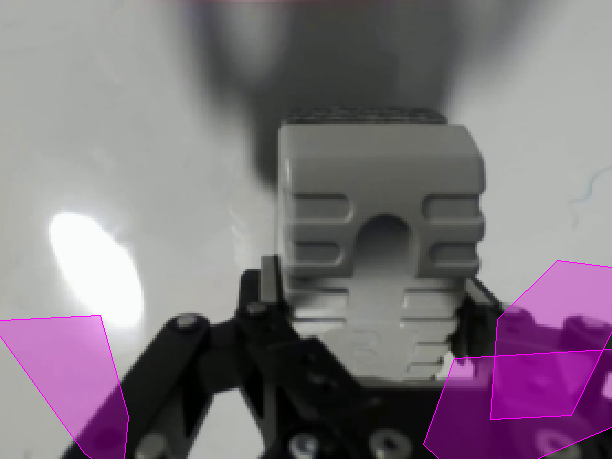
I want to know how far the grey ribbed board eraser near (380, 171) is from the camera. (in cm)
Around 12.3 cm
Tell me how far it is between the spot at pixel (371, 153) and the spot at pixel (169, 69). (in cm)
Around 8.5 cm
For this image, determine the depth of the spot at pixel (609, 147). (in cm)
Around 23.6 cm
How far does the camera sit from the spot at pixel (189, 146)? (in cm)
Around 17.8 cm
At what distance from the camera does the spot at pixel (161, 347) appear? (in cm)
Around 10.5 cm
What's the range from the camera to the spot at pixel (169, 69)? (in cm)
Around 16.2 cm
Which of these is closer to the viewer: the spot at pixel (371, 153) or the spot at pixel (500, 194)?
The spot at pixel (371, 153)
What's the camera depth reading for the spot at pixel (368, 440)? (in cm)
Around 7.6 cm
